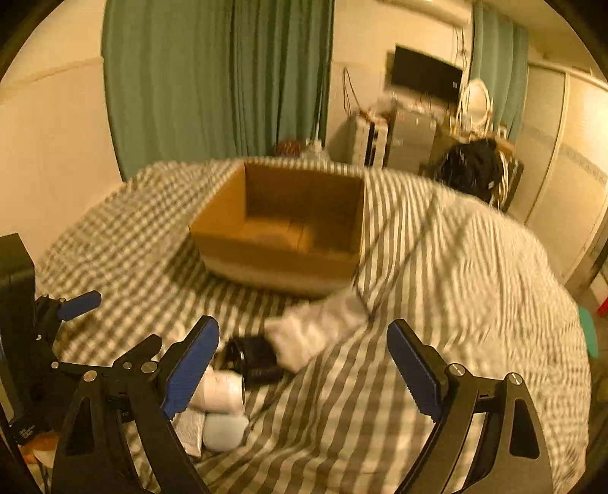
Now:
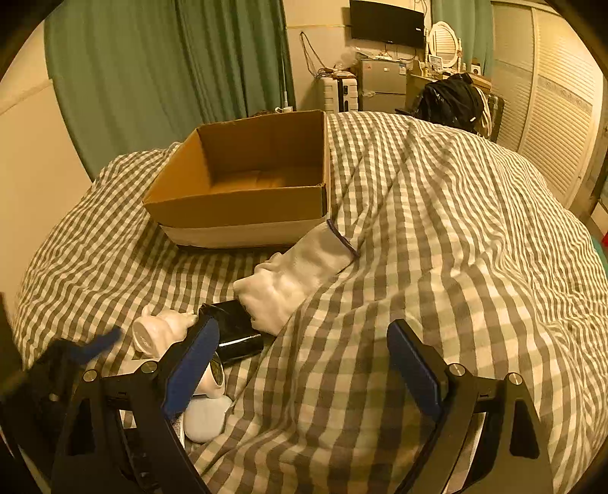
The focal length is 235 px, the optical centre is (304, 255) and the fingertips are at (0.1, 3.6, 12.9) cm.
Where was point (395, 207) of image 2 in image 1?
[409, 282]
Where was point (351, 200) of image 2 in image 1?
[373, 265]
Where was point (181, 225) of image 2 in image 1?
[219, 258]
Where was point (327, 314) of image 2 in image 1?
[345, 363]
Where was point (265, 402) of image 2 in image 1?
[283, 425]
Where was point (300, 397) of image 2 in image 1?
[323, 424]
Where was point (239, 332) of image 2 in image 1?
[262, 363]
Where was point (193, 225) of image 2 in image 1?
[234, 261]
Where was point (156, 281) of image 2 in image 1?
[186, 300]
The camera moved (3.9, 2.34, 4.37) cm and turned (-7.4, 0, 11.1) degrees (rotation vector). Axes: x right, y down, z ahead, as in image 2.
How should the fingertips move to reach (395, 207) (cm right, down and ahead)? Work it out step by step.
Same point in image 1: (409, 282)
Lens distortion: too large to triangulate
Estimated depth ~ 24.4 cm
Right of the camera ~ 10.0 cm
Down from the camera ~ -5.3 cm
Offset = (right, down, depth) - fingertips = (10.0, -5.3, 24.4) - (0.1, 3.6, 12.9) = (9.9, -8.9, 11.5) cm
Between the fingers? no
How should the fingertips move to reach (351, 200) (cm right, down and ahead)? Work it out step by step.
Same point in image 1: (373, 265)
Lens distortion: too large to triangulate
Estimated depth ~ 30.5 cm
Right of the camera ~ 6.3 cm
Down from the camera ~ -7.3 cm
Offset = (right, down, depth) - fingertips = (6.3, -7.3, 30.5) - (0.1, 3.6, 12.9) = (6.2, -10.9, 17.6) cm
Between the fingers? no
